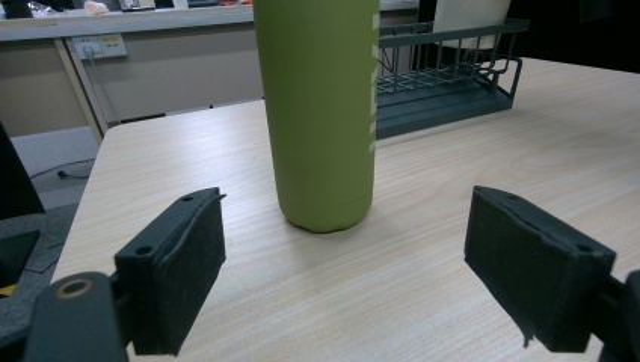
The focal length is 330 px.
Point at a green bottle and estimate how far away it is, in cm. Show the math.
Location: (320, 113)
Edge pixels: (267, 116), (375, 116)
Apparent span = 375 - 267 = 108 px
Actual span ~ 6.6 cm
Depth = focal length * actual span / apparent span = 330 * 6.6 / 108 = 20.2 cm
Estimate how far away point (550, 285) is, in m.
0.068
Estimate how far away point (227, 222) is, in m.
0.250
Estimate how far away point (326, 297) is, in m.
0.184
